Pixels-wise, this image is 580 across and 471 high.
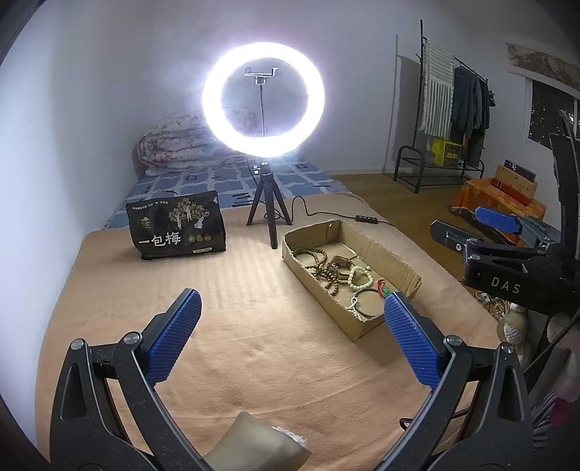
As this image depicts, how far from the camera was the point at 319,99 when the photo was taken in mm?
422

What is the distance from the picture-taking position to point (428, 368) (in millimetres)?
60

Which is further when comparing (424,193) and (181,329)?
(424,193)

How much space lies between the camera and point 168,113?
1251mm

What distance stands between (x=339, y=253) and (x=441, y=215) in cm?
139.4

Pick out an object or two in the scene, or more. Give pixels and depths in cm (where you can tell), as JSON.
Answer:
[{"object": "cardboard box", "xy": [394, 266], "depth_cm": 41.6}, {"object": "tan cushion", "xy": [253, 445]}]

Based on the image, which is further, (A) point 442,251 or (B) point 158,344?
(A) point 442,251

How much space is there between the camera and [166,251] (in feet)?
1.565

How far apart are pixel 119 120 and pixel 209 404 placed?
118.2cm

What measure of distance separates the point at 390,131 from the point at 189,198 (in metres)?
2.186

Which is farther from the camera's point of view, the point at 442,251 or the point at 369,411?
the point at 442,251

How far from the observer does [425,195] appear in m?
1.741

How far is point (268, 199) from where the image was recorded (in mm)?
529

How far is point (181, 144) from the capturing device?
3.439ft

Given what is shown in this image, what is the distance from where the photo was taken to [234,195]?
0.839 m

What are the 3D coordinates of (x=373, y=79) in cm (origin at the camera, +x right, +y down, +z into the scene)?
(76.9, -138.6, 163.5)

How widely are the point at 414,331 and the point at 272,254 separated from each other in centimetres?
45.1

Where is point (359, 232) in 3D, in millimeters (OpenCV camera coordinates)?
(155, 9, 493)
